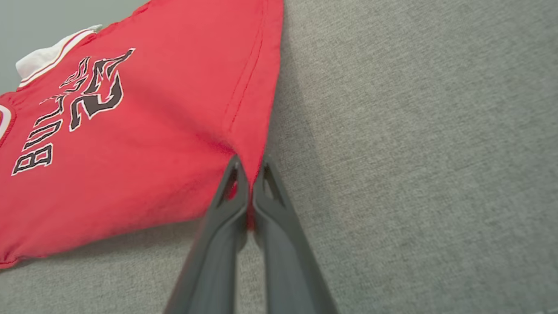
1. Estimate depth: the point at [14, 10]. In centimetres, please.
63.0 cm
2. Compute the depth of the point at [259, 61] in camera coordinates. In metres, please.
0.180 m
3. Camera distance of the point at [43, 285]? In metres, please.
0.183 m
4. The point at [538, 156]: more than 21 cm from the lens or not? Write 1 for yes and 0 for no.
0
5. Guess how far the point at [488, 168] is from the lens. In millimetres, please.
126 mm
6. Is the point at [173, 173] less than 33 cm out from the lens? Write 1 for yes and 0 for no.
1
